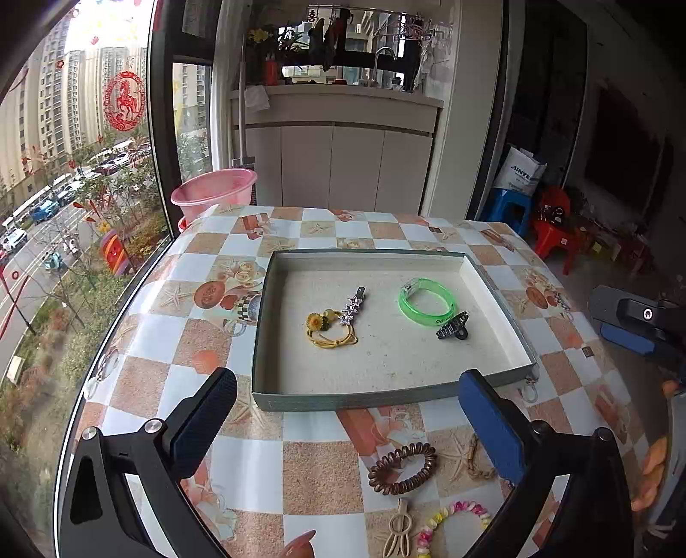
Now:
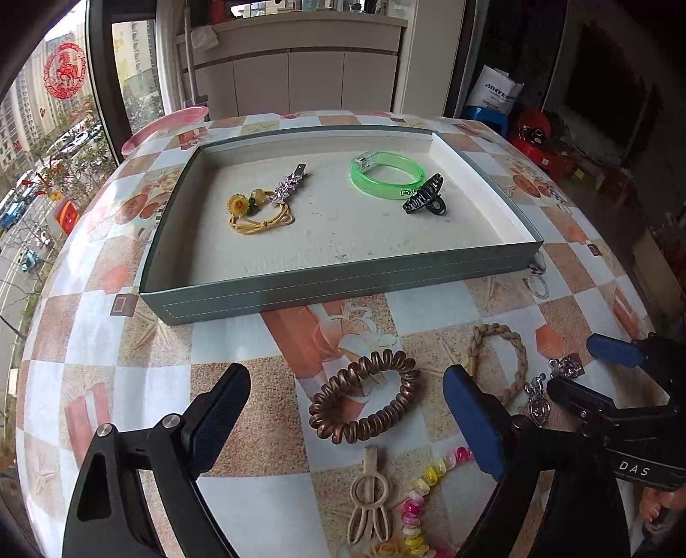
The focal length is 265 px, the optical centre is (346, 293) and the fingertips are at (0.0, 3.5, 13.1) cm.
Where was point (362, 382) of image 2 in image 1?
[402, 460]
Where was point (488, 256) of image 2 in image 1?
[494, 378]
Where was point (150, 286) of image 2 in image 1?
[256, 388]
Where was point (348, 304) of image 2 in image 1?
[394, 409]
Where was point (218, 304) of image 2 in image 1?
[307, 405]
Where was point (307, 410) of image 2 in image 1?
[366, 475]
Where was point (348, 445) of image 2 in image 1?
[389, 497]
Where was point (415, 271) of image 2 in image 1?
[440, 390]
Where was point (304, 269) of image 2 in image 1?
[367, 392]
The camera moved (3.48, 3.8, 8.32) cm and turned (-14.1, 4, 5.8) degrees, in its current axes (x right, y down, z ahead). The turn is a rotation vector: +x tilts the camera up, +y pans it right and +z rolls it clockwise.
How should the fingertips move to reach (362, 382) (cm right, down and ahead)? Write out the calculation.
In image 1: (402, 460)
Lens distortion: too large to triangulate
Depth by eye ≈ 13.9 cm
Right of the camera = (x − centre x) × depth / focal length = (362 − 346) × 13.9 / 265 = 0.8 cm
Down from the camera = (y − centre y) × depth / focal length = (382 − 293) × 13.9 / 265 = 4.7 cm
Offset = (right, down, depth) − fingertips = (0.8, 4.7, 13.9) − (0.0, 3.5, 13.1) = (0.8, 1.2, 0.8) cm
Would the fingertips close on that exact spot? maybe
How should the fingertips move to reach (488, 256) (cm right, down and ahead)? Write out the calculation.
In image 1: (494, 378)
Lens distortion: too large to triangulate
Depth by eye ≈ 16.5 cm
Right of the camera ≈ 10.0 cm
Down from the camera ≈ -2.6 cm
Offset = (right, down, depth) − fingertips = (10.0, -2.6, 16.5) − (0.0, 3.5, 13.1) = (10.0, -6.1, 3.4) cm
Would the fingertips close on that exact spot? no
